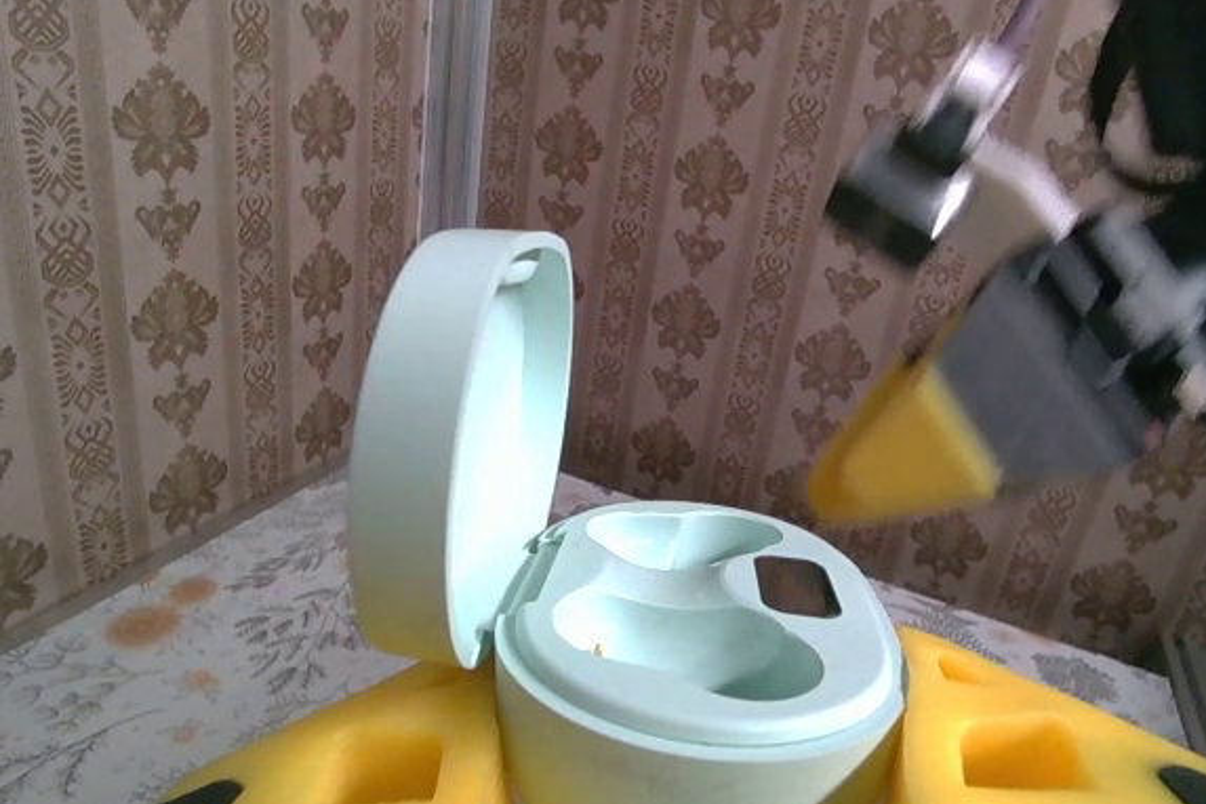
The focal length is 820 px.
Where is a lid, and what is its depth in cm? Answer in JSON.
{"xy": [459, 417], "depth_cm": 5.7}
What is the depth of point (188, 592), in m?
0.551
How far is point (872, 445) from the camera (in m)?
0.216
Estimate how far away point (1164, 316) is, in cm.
20.9
